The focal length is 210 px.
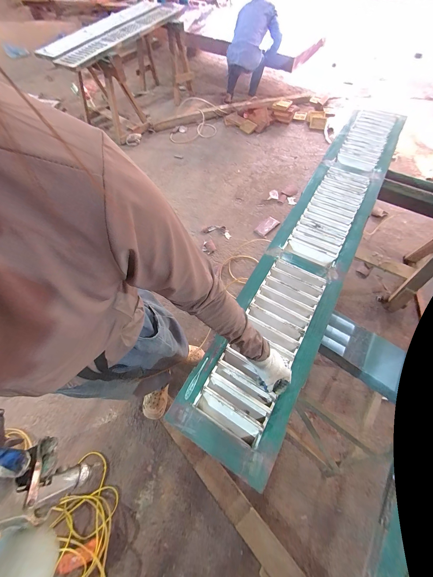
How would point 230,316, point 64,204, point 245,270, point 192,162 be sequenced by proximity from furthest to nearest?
point 192,162
point 245,270
point 230,316
point 64,204

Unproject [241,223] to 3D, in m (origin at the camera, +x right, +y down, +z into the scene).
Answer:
(0.205, -0.536, 1.735)

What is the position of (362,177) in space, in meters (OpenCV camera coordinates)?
(0.636, -0.483, 0.912)

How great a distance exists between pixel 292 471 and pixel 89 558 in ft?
3.033

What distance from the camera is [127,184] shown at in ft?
0.548

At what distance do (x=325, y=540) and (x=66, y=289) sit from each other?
1.427m

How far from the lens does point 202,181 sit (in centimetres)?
207.1

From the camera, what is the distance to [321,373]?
1208 millimetres

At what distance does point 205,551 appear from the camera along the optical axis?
2.909 ft

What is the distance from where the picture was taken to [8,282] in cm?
15.8

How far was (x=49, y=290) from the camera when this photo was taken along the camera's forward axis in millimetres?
185

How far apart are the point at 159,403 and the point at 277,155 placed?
243.6 centimetres

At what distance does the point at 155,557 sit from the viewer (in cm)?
88.7

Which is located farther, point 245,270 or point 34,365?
point 245,270

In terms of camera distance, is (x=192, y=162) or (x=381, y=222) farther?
(x=192, y=162)

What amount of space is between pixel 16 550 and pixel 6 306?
0.943ft

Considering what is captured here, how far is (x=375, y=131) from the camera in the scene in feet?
3.507

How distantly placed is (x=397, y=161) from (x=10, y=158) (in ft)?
9.634

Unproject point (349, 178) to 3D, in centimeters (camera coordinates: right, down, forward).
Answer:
(58.1, -47.9, 91.1)

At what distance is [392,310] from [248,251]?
1010mm

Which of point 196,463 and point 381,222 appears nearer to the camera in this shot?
point 196,463

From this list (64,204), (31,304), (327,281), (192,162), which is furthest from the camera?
(192,162)

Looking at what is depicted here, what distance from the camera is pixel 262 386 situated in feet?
1.803
